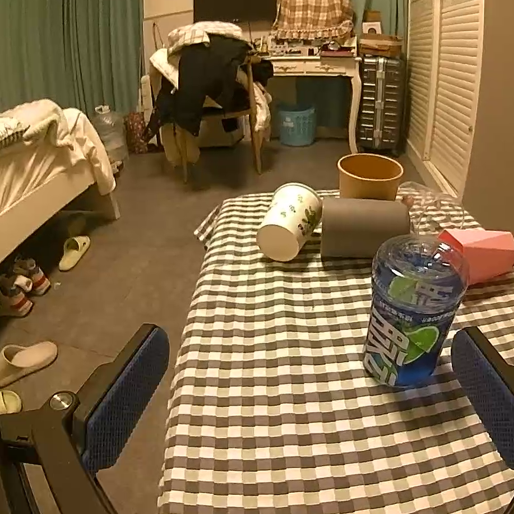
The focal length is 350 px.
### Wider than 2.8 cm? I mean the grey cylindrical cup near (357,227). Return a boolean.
true

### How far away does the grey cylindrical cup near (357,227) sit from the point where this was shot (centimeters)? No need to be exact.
Looks like 38 cm.

